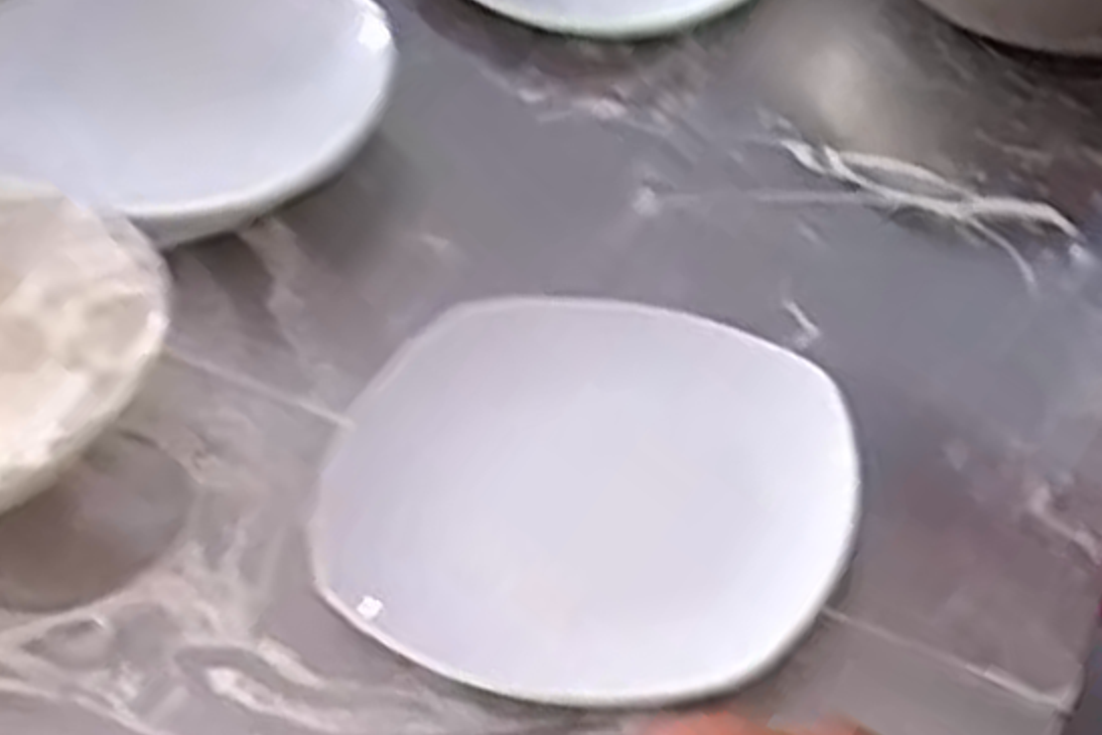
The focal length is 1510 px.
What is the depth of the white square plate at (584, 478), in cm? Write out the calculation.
Opposite edges: (309, 514), (859, 514)
Real size ≈ 19.6 cm
Apparent size = 859 - 309 = 550 px
Distance from the camera = focal length · real size / apparent size = 1510 · 19.6 / 550 = 53.8 cm
